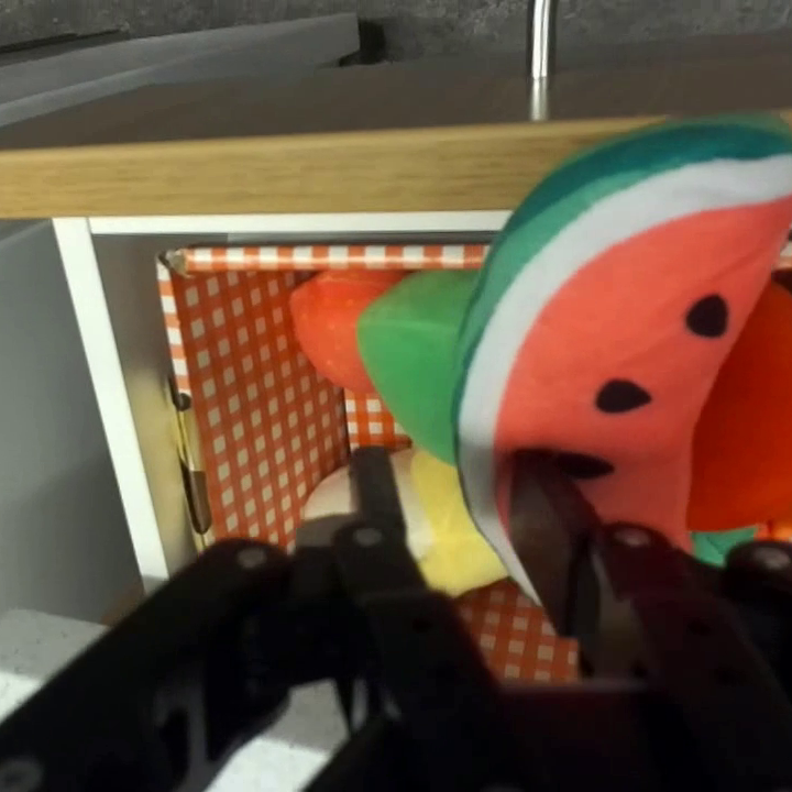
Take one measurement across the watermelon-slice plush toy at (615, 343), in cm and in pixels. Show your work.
True size ≈ 4.5 cm
Edge pixels: (473, 294), (713, 377)
Size in pixels = √((713 - 473)² + (377 - 294)²) = 254 px
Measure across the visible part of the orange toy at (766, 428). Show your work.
True size ≈ 6.7 cm
Edge pixels: (759, 521), (778, 285)
Size in pixels = √((778 - 759)² + (521 - 285)²) = 237 px
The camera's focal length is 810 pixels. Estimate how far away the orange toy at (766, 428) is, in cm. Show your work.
Depth = focal length × true size / size in pixels = 810 × 6.7 / 237 = 22.9 cm
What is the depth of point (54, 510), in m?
0.435
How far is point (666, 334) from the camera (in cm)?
13.5
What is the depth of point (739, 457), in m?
0.220
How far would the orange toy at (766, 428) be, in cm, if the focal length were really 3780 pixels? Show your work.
Depth = focal length × true size / size in pixels = 3780 × 6.7 / 237 = 106.9 cm
